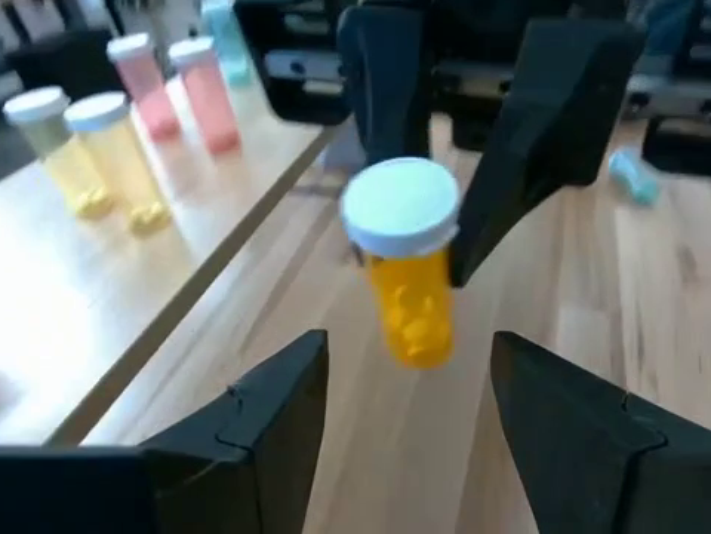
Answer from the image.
### Does the white-capped translucent orange bottle at (97, 117) fall short of being as close to the camera as the pink bottle at (129, 49)? Return JSON.
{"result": "no"}

### Which side edge of the image, left or right, would the pink bottle at (129, 49) reach if pushed sideways along the longest route out? Return JSON.
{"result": "right"}

### Which direction in the camera image, right or left, would you advise sending the gripper so it ends up nearer the white-capped translucent orange bottle at (97, 117)? Return JSON.
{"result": "left"}

### If the camera's near clipping plane were pushed steadily outward, which of the white-capped translucent orange bottle at (97, 117) or the white cap at (403, 193) would get clipped first? Return JSON.
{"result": "the white cap"}

### If the white cap at (403, 193) were pushed toward the right edge of the photo, would it get horizontally farther from the white-capped translucent orange bottle at (97, 117)? Return JSON.
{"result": "yes"}

### In the camera view, does sliding the pink bottle at (129, 49) away from the white cap at (403, 193) mean moving it left or right? Return JSON.
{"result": "left"}

